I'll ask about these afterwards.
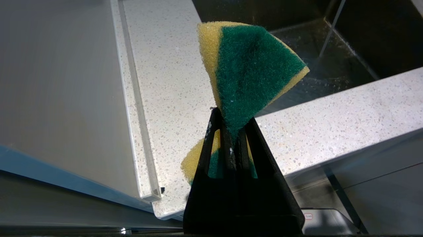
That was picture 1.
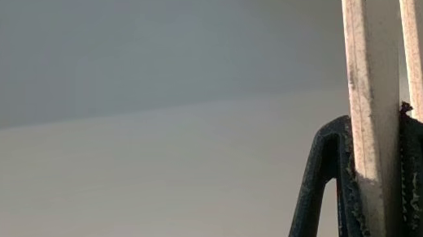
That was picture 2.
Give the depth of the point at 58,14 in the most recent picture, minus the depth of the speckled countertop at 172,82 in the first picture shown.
35.1 cm.
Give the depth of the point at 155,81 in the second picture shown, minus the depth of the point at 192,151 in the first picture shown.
43.7 cm.
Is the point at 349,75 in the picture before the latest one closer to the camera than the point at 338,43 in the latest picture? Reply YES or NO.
YES.
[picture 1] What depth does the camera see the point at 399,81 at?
37.2 cm.
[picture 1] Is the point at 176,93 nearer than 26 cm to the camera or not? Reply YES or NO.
NO.
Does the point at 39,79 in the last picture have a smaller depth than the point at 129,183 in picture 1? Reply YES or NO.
NO.
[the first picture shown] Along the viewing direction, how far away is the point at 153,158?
31.9 cm.
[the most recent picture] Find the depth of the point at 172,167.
72.9 cm.
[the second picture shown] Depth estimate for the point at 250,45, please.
81.1 cm.
